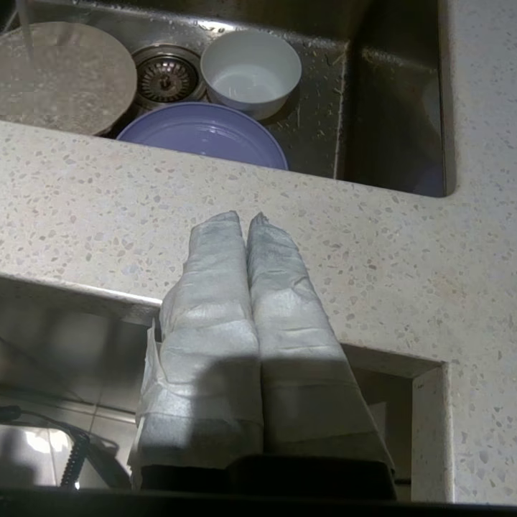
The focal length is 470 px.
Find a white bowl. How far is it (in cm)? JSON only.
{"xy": [250, 62], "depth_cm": 59.5}
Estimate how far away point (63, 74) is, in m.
0.56
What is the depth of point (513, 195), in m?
0.27
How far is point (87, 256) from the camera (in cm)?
24.4
